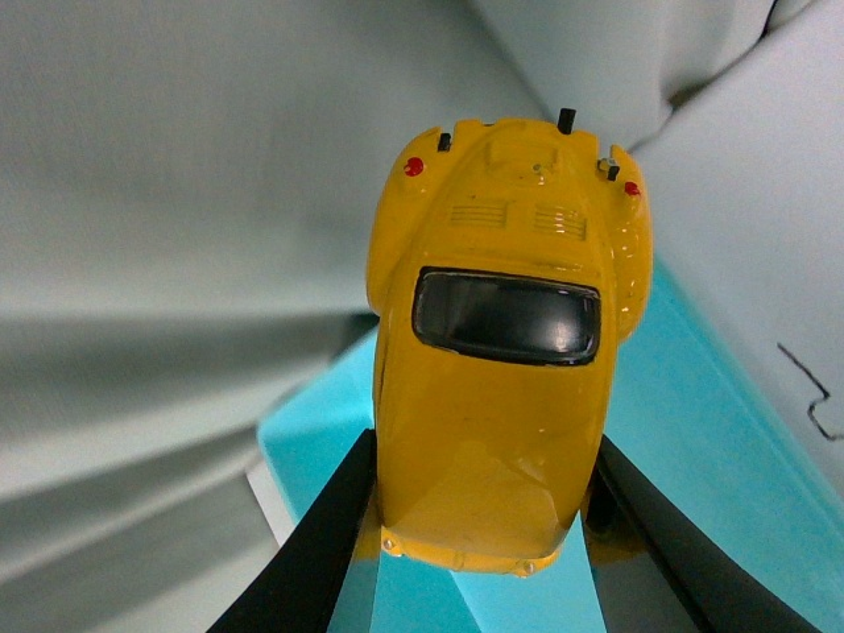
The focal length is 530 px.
the toy est. width	1.4 inches.
the toy range from camera	2.9 inches.
length estimate for the toy	2.9 inches.
